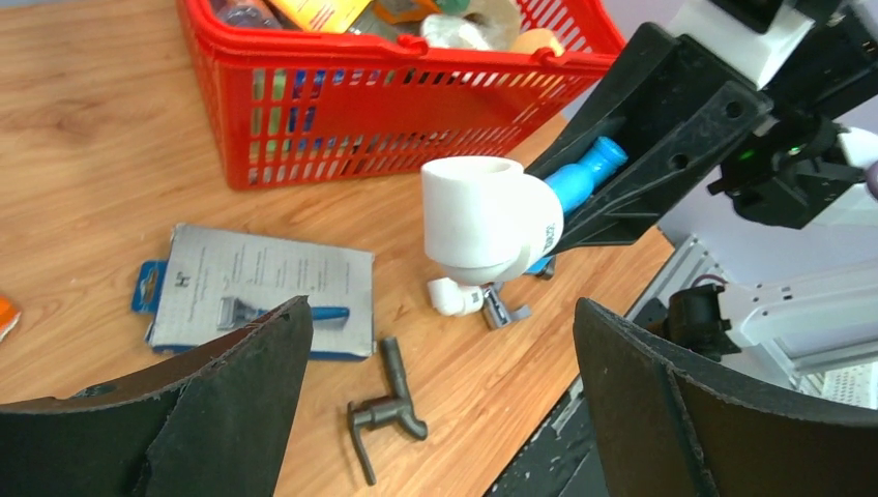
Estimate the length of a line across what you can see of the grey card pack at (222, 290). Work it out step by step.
Actual size ≈ 20.9 cm
Edges: (139, 286), (372, 298)
Size in the image = √((372 - 139)² + (298 - 286)²) = 233 px
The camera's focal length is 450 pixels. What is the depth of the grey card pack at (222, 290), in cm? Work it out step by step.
Depth = focal length · actual size / size in the image = 450 · 20.9 / 233 = 40.4 cm
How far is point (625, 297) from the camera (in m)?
0.686
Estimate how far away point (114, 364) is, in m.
0.372
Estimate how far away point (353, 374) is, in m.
0.455
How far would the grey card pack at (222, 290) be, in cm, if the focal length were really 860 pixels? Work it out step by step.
Depth = focal length · actual size / size in the image = 860 · 20.9 / 233 = 77.1 cm
